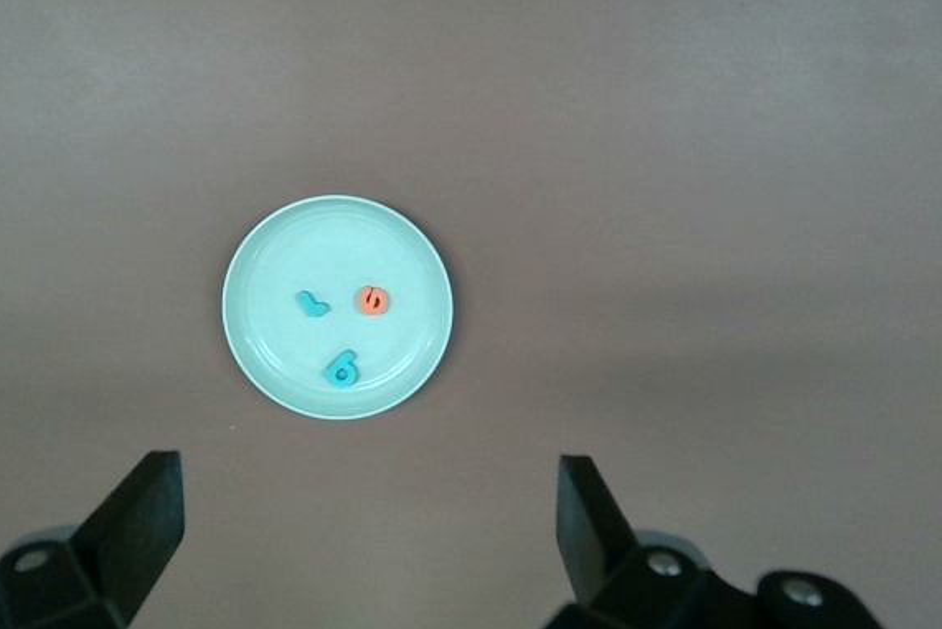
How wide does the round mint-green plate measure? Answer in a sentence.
I'd estimate 198 mm.
